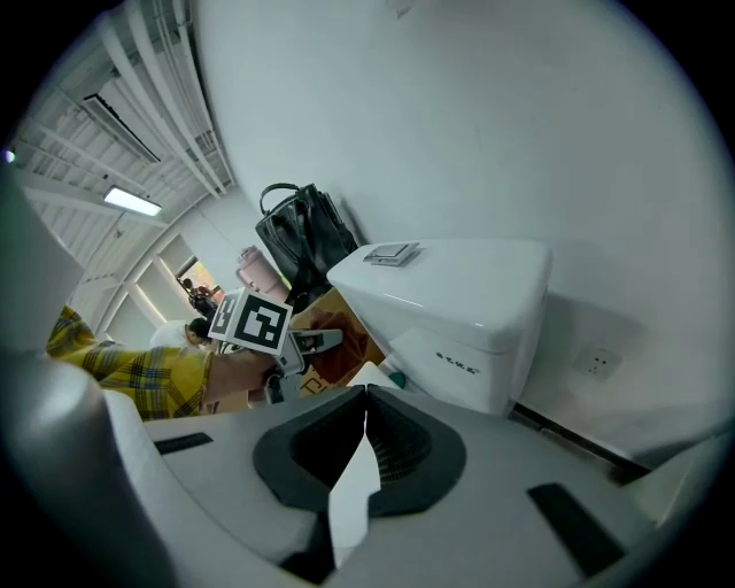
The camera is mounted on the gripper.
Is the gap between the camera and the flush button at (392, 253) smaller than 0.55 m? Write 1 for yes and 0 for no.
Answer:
1
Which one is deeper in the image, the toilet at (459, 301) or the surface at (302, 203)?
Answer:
The surface at (302, 203).
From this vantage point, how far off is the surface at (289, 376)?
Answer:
Roughly 0.21 m.
